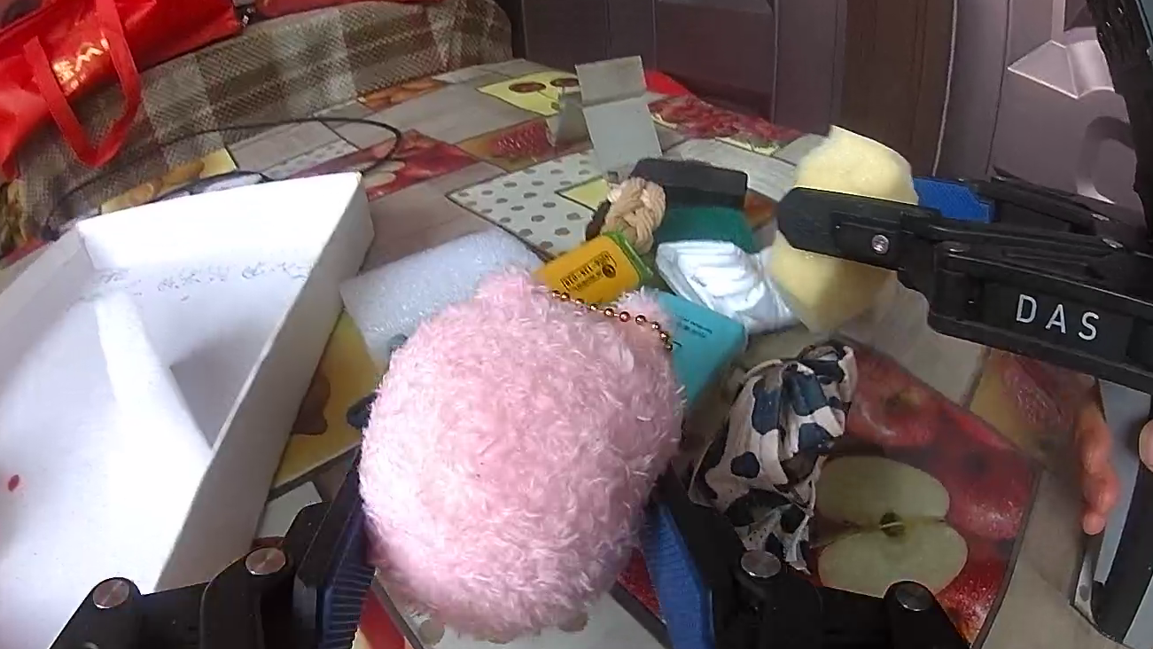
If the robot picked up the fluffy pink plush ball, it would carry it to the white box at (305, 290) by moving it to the left in the frame.
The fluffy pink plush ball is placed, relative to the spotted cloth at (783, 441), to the left in this shot.
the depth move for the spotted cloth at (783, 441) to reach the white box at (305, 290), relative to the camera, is farther
